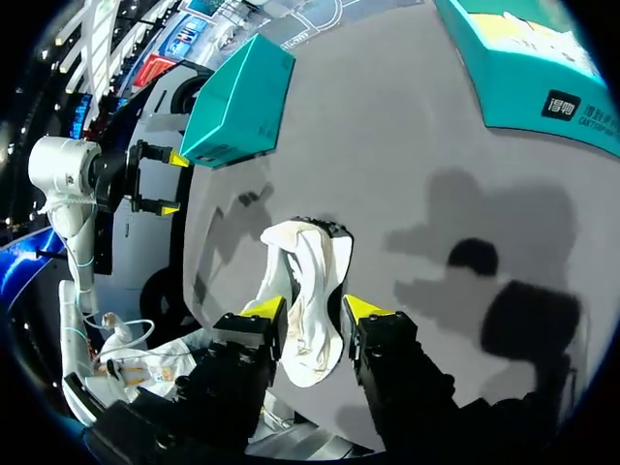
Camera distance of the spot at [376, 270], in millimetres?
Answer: 272
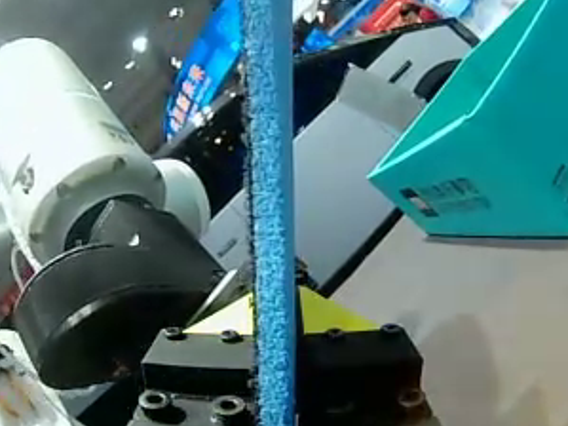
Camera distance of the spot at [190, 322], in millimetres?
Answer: 177
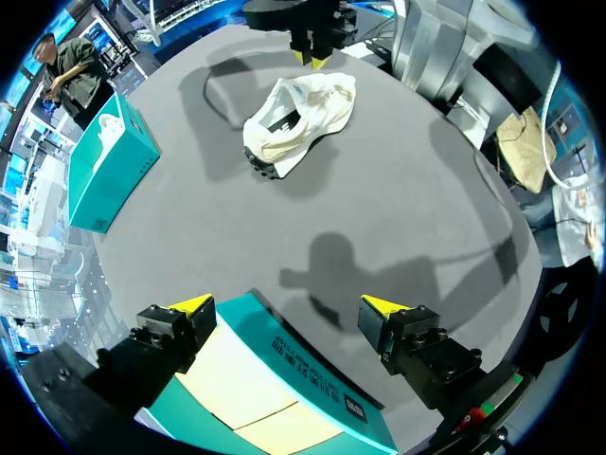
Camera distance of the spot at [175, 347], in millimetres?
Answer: 57
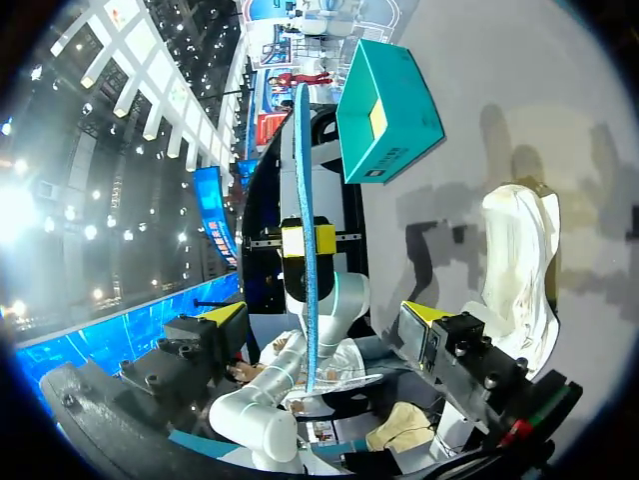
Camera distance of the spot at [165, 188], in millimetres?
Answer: 4905
